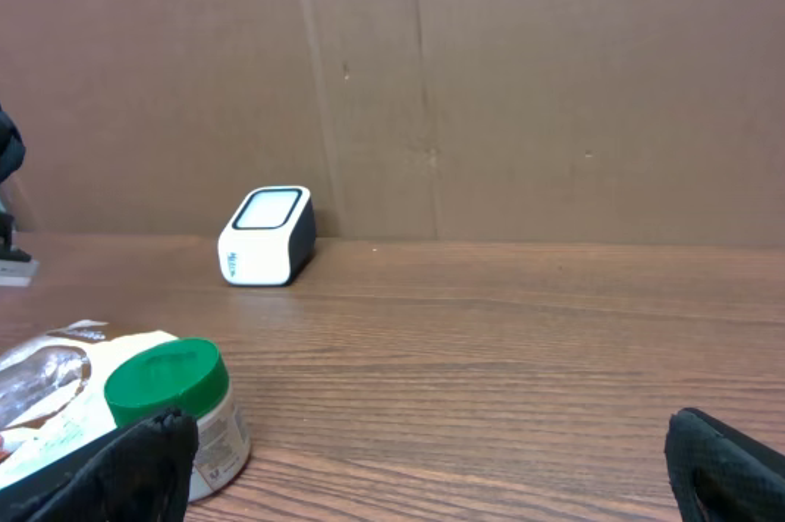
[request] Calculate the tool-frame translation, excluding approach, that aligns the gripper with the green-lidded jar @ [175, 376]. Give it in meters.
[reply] Move 0.161 m to the left and 0.113 m down.
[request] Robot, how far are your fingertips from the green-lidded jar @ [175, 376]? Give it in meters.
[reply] I estimate 0.252 m.
